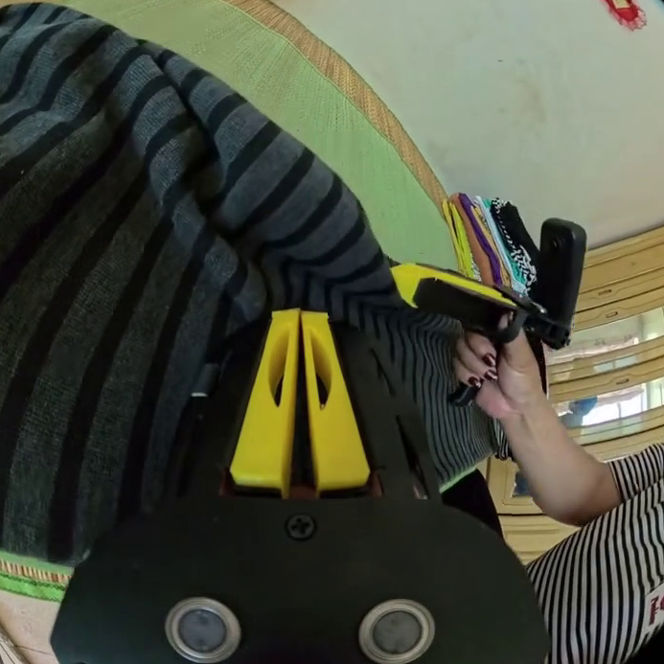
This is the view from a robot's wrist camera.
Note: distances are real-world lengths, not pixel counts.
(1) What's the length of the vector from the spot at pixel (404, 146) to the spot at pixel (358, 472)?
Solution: roughly 909mm
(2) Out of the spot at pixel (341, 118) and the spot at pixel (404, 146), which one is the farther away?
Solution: The spot at pixel (404, 146) is farther.
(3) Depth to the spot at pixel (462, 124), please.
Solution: That's 727mm.
